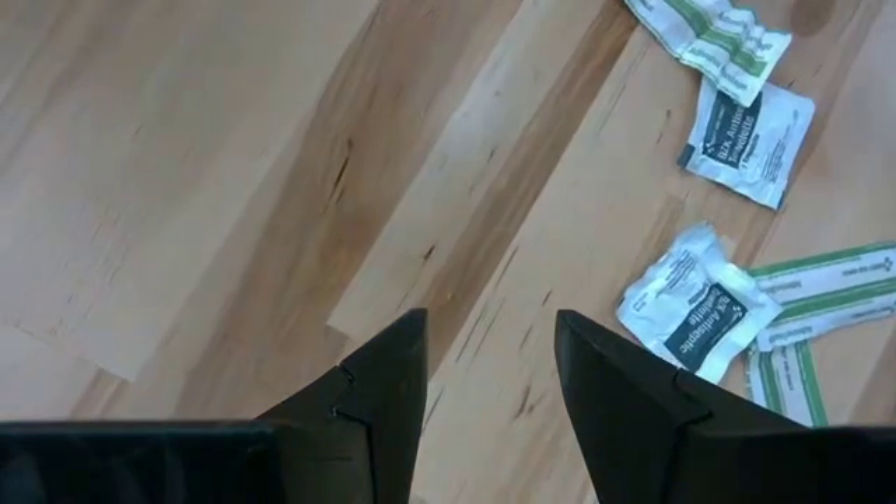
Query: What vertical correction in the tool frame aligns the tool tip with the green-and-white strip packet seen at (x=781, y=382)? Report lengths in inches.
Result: down by 2.6 inches
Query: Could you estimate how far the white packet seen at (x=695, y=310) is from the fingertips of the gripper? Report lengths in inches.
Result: about 4.6 inches
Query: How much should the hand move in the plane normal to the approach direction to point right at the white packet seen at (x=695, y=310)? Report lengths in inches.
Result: right by 3.5 inches; down by 1.1 inches
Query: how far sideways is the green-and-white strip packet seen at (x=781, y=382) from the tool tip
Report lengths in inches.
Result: right by 5.3 inches
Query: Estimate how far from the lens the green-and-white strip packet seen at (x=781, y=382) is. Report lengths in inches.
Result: about 7.8 inches
